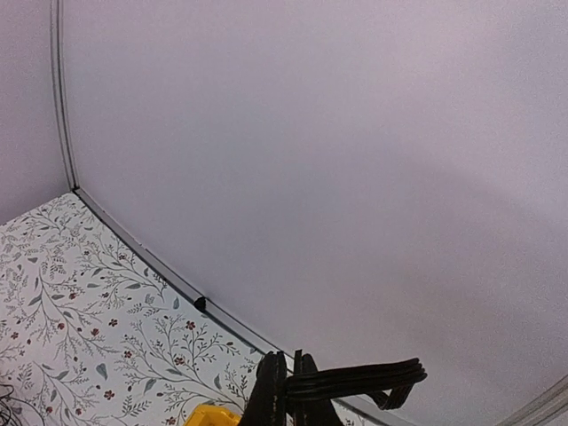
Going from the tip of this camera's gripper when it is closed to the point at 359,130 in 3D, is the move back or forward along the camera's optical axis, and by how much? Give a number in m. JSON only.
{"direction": "forward", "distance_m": 0.177}

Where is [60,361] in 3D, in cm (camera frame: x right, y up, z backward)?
(-38.0, -25.4, -36.9)

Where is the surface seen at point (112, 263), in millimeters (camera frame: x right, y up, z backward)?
(-377, -113, -579)

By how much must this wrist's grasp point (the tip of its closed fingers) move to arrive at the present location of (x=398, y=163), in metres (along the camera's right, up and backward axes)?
(0.102, 0.096, -0.169)

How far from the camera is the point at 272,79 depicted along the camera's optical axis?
29.9cm

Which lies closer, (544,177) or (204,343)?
(544,177)

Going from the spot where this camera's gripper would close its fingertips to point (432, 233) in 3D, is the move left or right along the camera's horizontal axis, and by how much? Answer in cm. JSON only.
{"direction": "right", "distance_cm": 14.1}

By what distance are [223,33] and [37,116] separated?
696 mm

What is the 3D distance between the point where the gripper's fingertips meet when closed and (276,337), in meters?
0.43

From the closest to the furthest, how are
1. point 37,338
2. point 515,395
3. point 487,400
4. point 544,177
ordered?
1. point 544,177
2. point 515,395
3. point 487,400
4. point 37,338

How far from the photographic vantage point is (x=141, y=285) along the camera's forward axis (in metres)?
0.55

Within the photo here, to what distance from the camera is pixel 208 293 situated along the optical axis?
22.02 inches

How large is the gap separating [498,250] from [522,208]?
0.158ft

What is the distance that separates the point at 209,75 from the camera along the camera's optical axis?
1.127 feet

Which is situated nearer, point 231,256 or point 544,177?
point 544,177

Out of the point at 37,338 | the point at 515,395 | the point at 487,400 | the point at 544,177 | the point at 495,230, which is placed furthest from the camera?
the point at 37,338

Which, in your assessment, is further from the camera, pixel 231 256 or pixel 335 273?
pixel 231 256

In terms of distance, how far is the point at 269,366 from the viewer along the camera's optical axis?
83mm

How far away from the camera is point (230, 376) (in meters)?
0.43

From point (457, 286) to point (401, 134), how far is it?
0.17 metres

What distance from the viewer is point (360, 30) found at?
0.23 metres

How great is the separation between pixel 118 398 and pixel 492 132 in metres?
0.57

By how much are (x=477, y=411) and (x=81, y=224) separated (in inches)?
35.86

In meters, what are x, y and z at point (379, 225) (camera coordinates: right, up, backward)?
(0.096, -0.015, -0.299)

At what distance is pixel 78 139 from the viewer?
0.68 m

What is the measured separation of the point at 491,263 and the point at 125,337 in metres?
0.55

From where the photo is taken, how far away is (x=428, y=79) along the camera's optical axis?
21.6 cm
